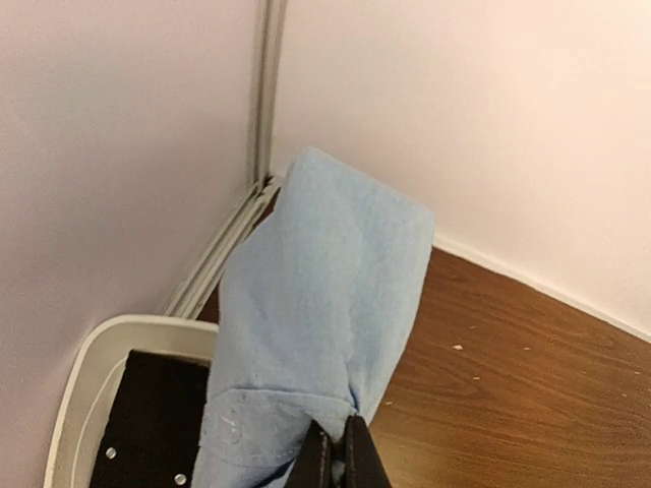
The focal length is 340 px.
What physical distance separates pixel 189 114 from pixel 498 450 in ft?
1.946

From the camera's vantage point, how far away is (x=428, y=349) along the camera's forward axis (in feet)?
1.529

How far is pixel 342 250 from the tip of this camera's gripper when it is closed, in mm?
54

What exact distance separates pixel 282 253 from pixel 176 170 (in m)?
0.341

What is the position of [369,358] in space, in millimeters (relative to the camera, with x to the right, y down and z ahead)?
(10, 30, 94)

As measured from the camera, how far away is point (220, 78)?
37.7 cm

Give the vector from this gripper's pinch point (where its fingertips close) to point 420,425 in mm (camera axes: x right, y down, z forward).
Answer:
(111, 169, 304)

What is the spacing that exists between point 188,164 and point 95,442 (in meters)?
0.355

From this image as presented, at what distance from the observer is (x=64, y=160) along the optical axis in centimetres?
20.2

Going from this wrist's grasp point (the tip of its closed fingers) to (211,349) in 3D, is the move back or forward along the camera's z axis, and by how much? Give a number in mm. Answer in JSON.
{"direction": "forward", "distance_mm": 270}

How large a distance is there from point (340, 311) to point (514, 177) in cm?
48.7

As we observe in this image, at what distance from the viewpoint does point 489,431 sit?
0.403m

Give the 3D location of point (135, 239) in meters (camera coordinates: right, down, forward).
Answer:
(-0.224, -0.017, 0.343)

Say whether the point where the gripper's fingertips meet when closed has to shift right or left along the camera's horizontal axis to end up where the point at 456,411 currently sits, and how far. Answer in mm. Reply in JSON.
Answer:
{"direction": "right", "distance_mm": 166}

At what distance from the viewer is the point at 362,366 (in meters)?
0.093

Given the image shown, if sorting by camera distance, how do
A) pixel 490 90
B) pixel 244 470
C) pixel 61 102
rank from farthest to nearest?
pixel 490 90
pixel 61 102
pixel 244 470

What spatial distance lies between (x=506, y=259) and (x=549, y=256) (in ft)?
0.286

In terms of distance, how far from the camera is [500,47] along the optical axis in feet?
1.129

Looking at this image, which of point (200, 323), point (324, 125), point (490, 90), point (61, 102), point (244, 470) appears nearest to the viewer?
point (244, 470)

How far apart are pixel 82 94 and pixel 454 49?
1.357 feet

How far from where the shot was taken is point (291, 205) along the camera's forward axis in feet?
0.337

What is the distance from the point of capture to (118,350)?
339mm

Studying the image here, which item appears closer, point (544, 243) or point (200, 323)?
point (200, 323)

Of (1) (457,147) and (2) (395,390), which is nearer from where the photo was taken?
(2) (395,390)

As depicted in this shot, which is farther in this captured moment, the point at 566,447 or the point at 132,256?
the point at 566,447

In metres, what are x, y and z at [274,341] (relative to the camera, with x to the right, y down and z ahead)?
(-0.017, 0.025, 0.096)

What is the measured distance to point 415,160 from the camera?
51.4cm
